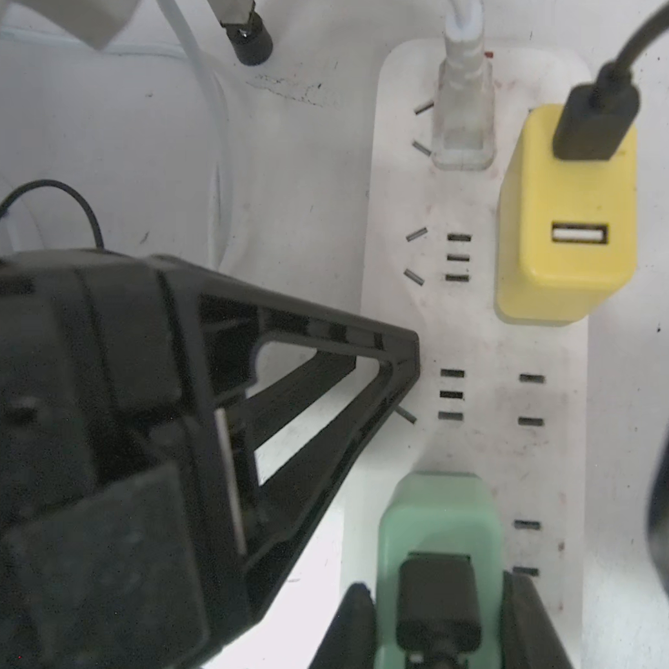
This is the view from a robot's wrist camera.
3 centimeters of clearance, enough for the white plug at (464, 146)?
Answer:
yep
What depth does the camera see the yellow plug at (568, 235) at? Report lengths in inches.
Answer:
3.8 inches
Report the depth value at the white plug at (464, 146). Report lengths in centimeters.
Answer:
14.3 centimeters
